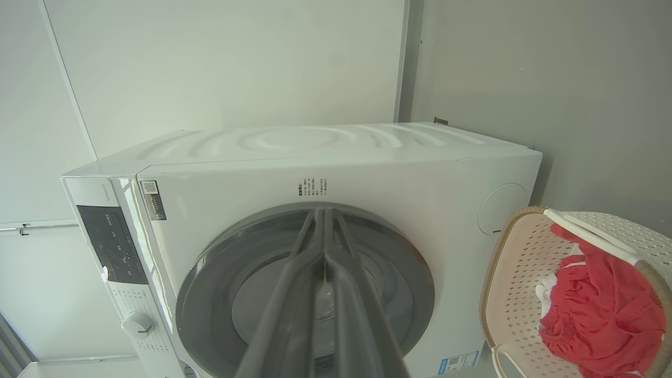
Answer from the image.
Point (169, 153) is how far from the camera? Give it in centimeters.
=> 47.9
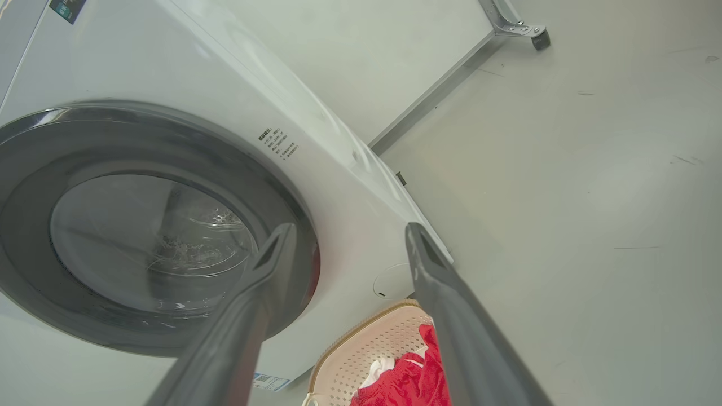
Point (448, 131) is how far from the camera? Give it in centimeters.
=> 86.0
